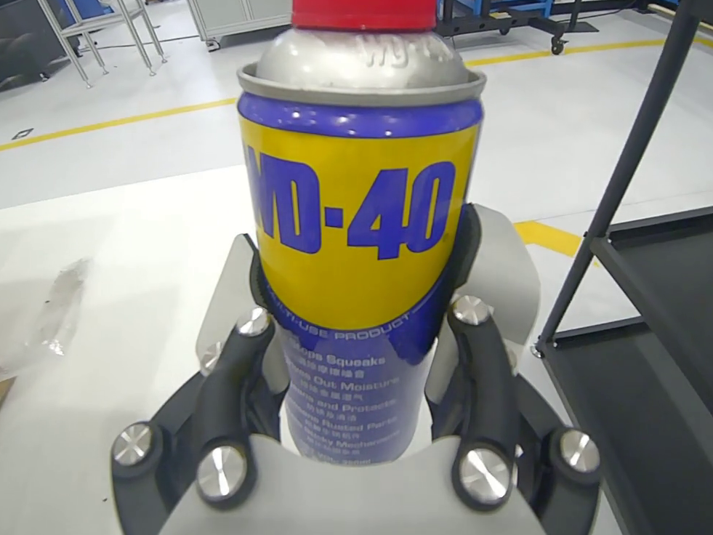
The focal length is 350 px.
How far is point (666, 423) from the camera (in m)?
0.636
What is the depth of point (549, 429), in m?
0.070
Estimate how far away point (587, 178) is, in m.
1.269
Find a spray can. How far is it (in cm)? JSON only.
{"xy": [359, 112], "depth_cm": 6.8}
